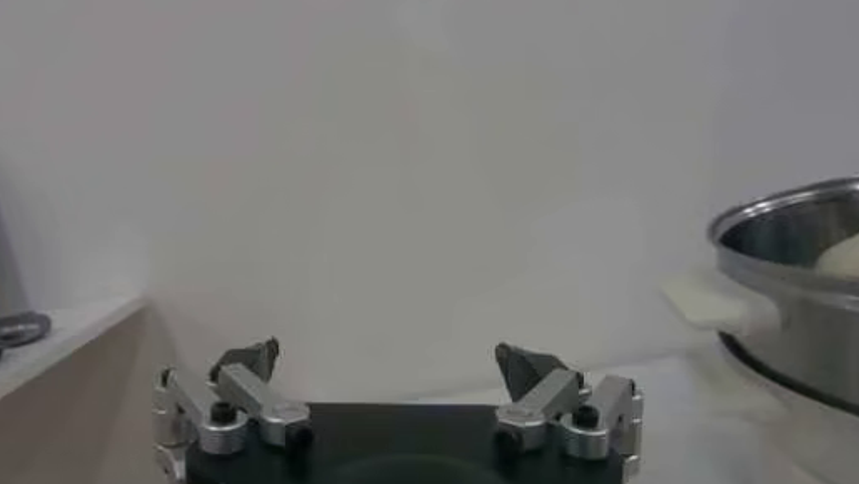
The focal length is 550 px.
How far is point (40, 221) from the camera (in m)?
0.753
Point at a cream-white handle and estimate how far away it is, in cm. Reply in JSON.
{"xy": [716, 304], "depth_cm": 32.8}
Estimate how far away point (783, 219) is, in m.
0.427
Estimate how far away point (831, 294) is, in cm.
27.5
